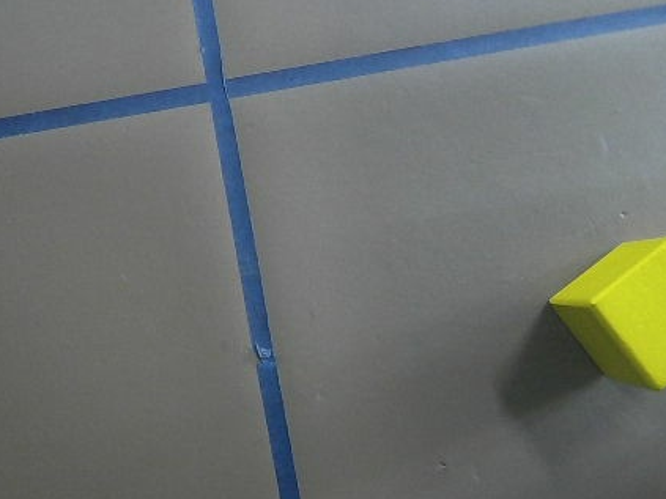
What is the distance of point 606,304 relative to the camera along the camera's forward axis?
0.325 m

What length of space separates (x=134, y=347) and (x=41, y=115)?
123 mm

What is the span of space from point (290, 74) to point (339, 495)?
0.208m

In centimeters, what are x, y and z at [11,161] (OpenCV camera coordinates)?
(-15.7, -4.3, 34.9)

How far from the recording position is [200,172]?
359 mm

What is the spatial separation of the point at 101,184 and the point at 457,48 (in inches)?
7.46

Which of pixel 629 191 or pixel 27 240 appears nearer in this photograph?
pixel 27 240

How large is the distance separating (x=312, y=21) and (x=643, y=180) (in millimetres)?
183

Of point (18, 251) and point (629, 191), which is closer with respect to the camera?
point (18, 251)

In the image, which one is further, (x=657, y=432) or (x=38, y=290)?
(x=657, y=432)

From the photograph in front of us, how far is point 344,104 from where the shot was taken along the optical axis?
0.369 metres

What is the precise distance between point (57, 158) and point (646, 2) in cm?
30.5

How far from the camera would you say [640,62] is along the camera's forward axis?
0.386 m

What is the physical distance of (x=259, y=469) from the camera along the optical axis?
0.351 m

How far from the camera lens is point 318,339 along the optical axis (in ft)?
1.178

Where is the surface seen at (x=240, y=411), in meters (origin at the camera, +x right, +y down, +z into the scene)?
(-0.045, 0.079, 0.352)

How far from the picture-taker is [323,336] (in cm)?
35.9

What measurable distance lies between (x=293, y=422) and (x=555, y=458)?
0.130 m

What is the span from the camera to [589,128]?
1.249 ft

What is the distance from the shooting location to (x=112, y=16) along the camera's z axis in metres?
0.360

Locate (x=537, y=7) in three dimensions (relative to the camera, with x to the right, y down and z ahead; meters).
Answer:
(0.102, -0.121, 0.382)
